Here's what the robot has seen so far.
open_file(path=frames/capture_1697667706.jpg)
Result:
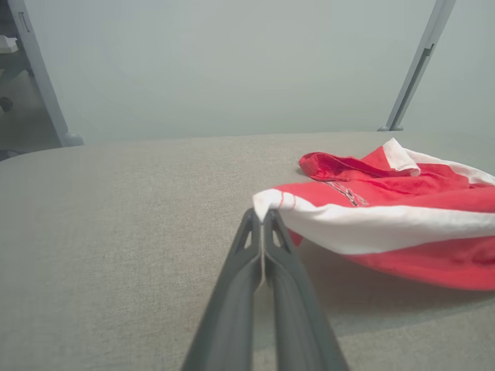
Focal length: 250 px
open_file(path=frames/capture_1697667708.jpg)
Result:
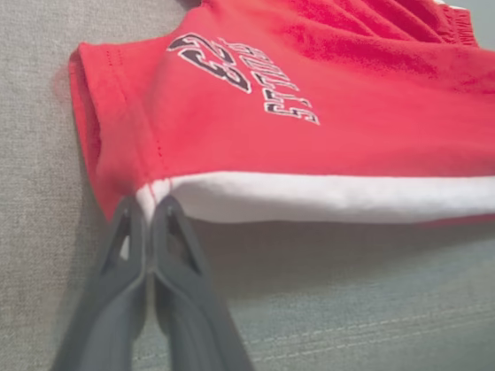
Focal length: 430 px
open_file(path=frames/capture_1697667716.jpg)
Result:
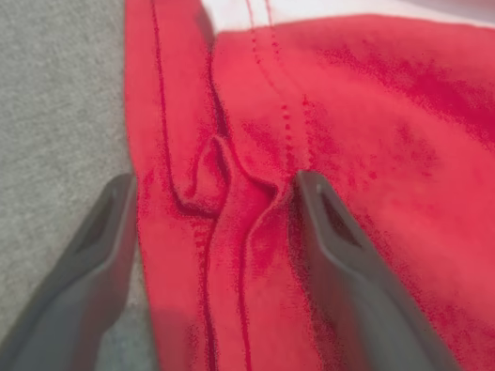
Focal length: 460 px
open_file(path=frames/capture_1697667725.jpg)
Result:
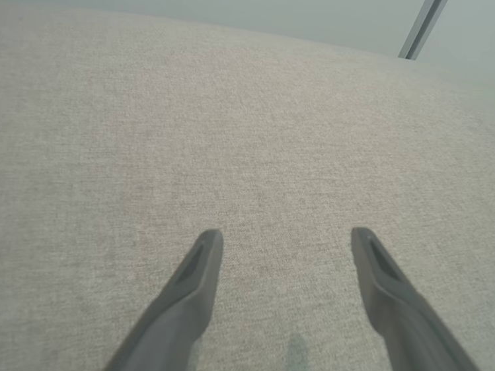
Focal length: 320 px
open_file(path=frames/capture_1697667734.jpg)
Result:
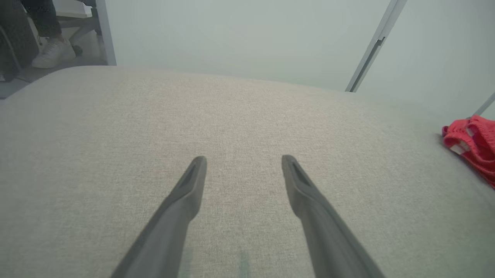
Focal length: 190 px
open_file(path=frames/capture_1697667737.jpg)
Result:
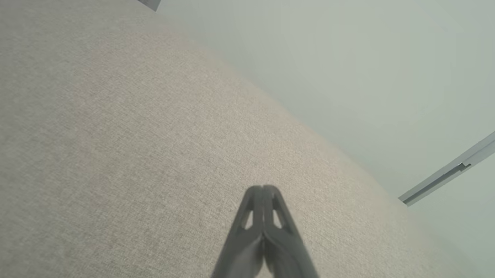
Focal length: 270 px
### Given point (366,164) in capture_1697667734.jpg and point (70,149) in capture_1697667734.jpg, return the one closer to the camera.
point (70,149) in capture_1697667734.jpg

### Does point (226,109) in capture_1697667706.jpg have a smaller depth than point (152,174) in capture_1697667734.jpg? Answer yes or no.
no

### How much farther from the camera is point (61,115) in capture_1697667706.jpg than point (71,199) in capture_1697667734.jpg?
48 centimetres

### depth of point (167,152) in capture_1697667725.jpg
approximately 19 centimetres

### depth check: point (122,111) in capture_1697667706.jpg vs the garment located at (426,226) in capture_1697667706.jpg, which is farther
point (122,111) in capture_1697667706.jpg

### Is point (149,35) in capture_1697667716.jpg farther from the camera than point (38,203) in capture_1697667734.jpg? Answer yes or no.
no

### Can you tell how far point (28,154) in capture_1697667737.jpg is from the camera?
approximately 17 centimetres

